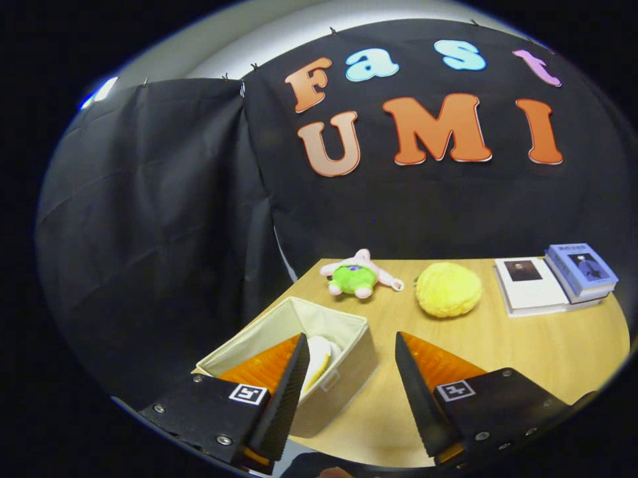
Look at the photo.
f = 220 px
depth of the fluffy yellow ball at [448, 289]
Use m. 0.403
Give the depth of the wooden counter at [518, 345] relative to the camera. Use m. 0.251
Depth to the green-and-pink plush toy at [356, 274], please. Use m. 0.596
